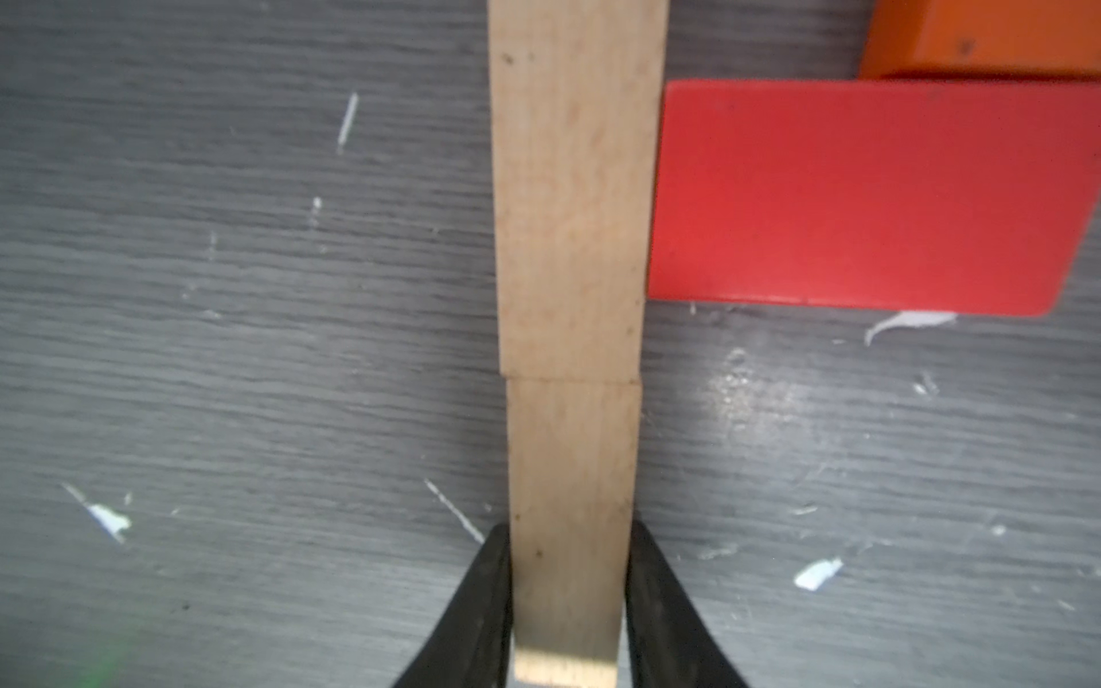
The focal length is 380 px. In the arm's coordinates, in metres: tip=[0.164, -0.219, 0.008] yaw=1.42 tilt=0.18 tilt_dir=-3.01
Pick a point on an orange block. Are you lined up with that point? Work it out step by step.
Orange block: at (1015, 39)
Spot straight below the gripper: (561, 547)
Offset right in the picture ≈ 0.060 m
Offset up in the picture ≈ 0.095 m
Picture right, in the arm's axes = (cos(yaw), sin(yaw)) = (cos(1.42), sin(1.42)) = (0.150, 0.989)
Picture up, in the arm's axes = (-sin(yaw), cos(yaw)) = (-0.989, 0.150)
Move = offset right * picture right + offset up * picture up = 0.060 * (0.150, 0.989) + 0.095 * (-0.989, 0.150) = (-0.085, 0.074) m
New position = tip + move = (0.164, -0.219) + (-0.085, 0.074) = (0.079, -0.145) m
Length of the move = sqrt((-0.085)^2 + 0.074^2) = 0.113 m
Lined up (within 0.02 m)? 0.113 >= 0.02, so no
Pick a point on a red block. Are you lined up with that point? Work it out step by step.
Red block: at (858, 194)
Spot straight below the gripper: (561, 547)
Offset right in the picture ≈ 0.045 m
Offset up in the picture ≈ 0.077 m
Picture right, in the arm's axes = (cos(yaw), sin(yaw)) = (cos(1.42), sin(1.42)) = (0.150, 0.989)
Picture up, in the arm's axes = (-sin(yaw), cos(yaw)) = (-0.989, 0.150)
Move = offset right * picture right + offset up * picture up = 0.045 * (0.150, 0.989) + 0.077 * (-0.989, 0.150) = (-0.069, 0.056) m
New position = tip + move = (0.164, -0.219) + (-0.069, 0.056) = (0.095, -0.163) m
Length of the move = sqrt((-0.069)^2 + 0.056^2) = 0.089 m
Lined up (within 0.02 m)? 0.089 >= 0.02, so no
